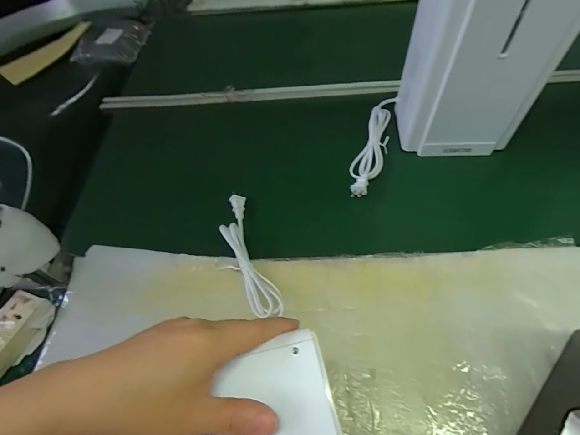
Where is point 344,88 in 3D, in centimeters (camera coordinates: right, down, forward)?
(14.8, -34.7, 90.5)

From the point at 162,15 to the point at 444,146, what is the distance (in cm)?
84.6

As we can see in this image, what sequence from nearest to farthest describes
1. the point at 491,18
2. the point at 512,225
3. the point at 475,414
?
the point at 475,414 < the point at 491,18 < the point at 512,225

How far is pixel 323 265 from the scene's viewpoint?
509mm

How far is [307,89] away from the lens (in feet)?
2.90

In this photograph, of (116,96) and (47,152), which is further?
(116,96)

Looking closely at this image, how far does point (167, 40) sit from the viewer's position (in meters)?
0.96

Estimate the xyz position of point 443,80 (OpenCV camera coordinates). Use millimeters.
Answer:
(236, -211, 517)

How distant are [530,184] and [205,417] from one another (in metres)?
0.81

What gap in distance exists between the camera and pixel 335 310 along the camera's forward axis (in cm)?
47.0

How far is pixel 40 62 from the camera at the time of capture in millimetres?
860

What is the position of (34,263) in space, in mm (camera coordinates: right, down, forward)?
(-351, 63, 463)

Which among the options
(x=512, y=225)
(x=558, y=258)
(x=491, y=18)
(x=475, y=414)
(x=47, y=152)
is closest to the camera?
(x=475, y=414)

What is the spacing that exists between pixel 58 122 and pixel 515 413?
2.932 ft

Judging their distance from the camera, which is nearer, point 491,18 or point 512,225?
point 491,18

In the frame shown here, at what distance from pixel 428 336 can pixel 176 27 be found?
1.02 m

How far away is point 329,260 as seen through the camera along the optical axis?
1.697 ft

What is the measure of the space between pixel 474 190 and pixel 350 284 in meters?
0.47

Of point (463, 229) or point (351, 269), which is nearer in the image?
point (351, 269)

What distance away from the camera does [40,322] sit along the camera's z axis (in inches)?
18.91

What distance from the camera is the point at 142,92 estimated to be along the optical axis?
89.8cm

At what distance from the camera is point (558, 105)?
666mm

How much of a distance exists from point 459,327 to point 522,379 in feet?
0.28
